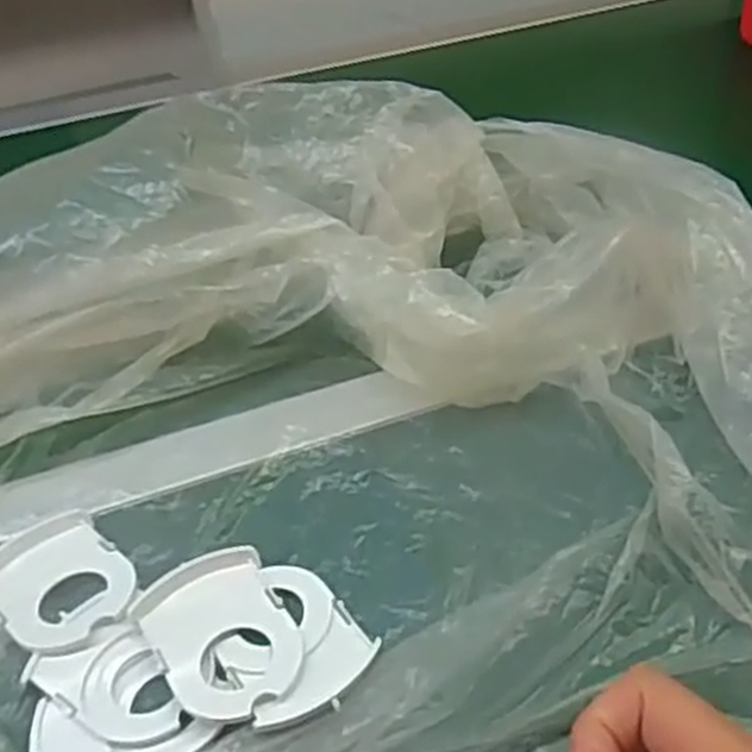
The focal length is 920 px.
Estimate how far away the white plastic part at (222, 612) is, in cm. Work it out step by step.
Edges: (168, 573), (250, 715)
Physical span ≈ 7.1 cm
Apparent span = √((250 − 168)² + (715 − 573)²) = 164 px
Depth = focal length × physical span / apparent span = 920 × 7.1 / 164 = 39.8 cm
